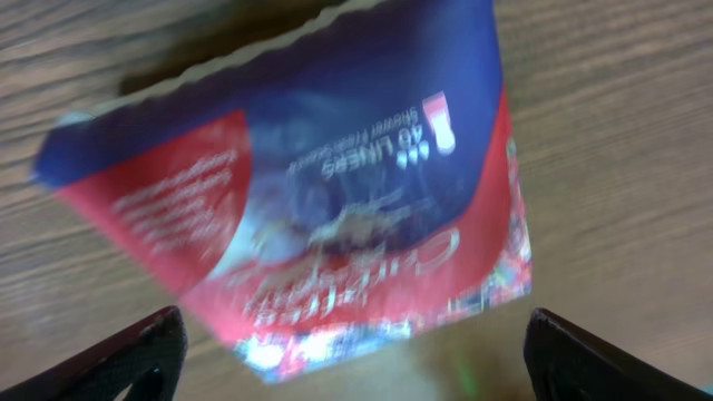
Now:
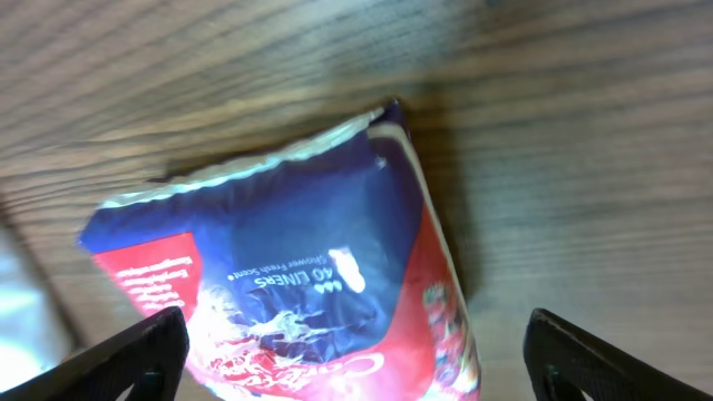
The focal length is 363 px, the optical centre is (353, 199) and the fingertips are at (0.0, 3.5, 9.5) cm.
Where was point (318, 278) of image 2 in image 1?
[404, 143]
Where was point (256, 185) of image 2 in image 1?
[306, 47]
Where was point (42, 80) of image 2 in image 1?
out of view
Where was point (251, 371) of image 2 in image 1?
[311, 294]
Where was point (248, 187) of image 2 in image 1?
[295, 52]
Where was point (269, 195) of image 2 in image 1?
[332, 53]
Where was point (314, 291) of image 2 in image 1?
[397, 163]
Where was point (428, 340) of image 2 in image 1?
[506, 202]
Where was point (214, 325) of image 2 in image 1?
[264, 245]
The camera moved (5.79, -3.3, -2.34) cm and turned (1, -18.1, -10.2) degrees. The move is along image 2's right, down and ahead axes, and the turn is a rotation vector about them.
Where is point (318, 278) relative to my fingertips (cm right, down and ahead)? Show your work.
Same point in image 1: (404, 143)
Lens distortion: small
Without the rotation = (404, 143) rotated by (-1, 18.1, 10.2) degrees = (540, 166)
Shift in x = 540 − 318 = 222 px
Pixels from centre = 540 − 353 = 187 px
Depth = (focal length × move right − pixels from centre × move ahead) ÷ shift = (363 × 5.79 − 187 × (-2.34)) ÷ 222 = (2101.77 − (-437.58)) ÷ 222 = 2539.35 ÷ 222 = 11.4 cm
Right of the camera = (x − centre x) × depth ÷ focal length = (318 − 353) × 11.4 ÷ 363 = -1.1 cm
Down from the camera = (y − centre y) × depth ÷ focal length = (278 − 199) × 11.4 ÷ 363 = 2.5 cm
Offset = (right, down, depth) − fingertips = (-1.1, 2.5, 11.4) − (0.0, 3.5, 9.5) = (-1.1, -1.0, 1.9) cm
Between the fingers? no
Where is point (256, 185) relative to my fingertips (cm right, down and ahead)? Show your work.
Same point in image 1: (306, 47)
Lens distortion: small
Without the rotation = (306, 47) rotated by (-1, 18.1, 10.2) degrees = (449, 56)
Shift in x = 449 − 256 = 193 px
Pixels from centre = 449 − 353 = 96 px
Depth = (focal length × move right − pixels from centre × move ahead) ÷ shift = (363 × 5.79 − 96 × (-2.34)) ÷ 193 = (2101.77 − (-224.64)) ÷ 193 = 2326.41 ÷ 193 = 12.1 cm
Right of the camera = (x − centre x) × depth ÷ focal length = (256 − 353) × 12.1 ÷ 363 = -3.2 cm
Down from the camera = (y − centre y) × depth ÷ focal length = (185 − 199) × 12.1 ÷ 363 = -0.5 cm
Offset = (right, down, depth) − fingertips = (-3.2, -0.5, 12.1) − (0.0, 3.5, 9.5) = (-3.2, -4.0, 2.6) cm
Between the fingers? no
